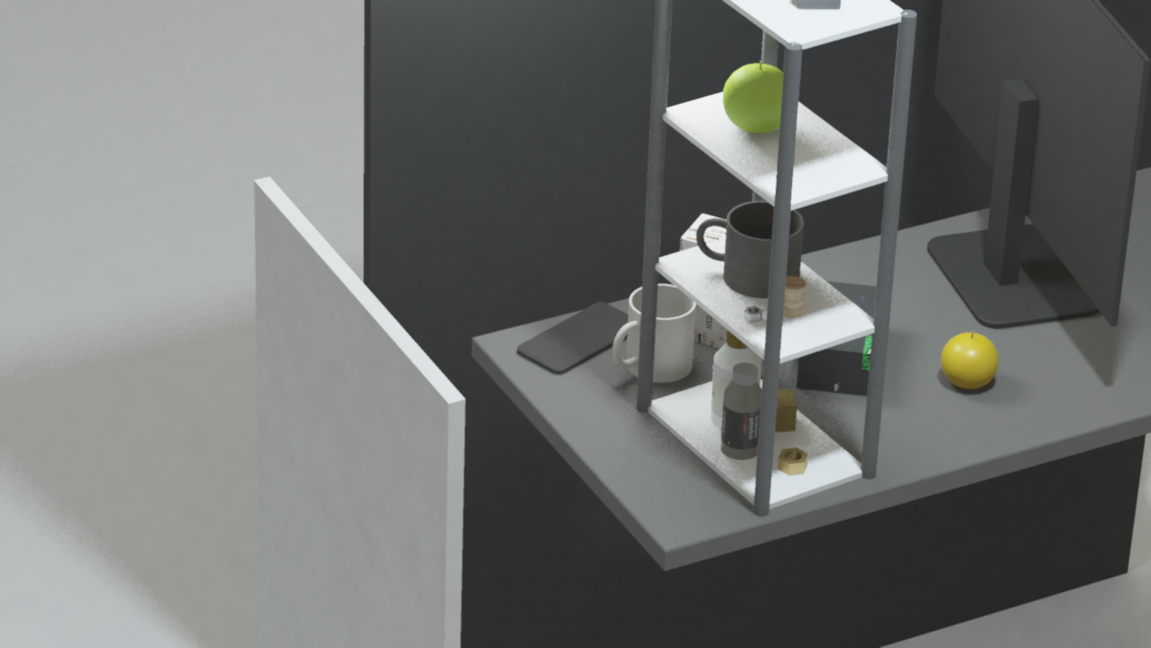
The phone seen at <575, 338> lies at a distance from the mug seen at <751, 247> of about 0.4 metres.
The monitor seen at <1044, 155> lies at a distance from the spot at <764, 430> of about 0.6 metres.
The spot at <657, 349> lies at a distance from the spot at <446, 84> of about 0.5 metres.
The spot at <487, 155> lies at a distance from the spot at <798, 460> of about 0.7 metres.
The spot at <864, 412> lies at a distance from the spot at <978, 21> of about 0.6 metres.
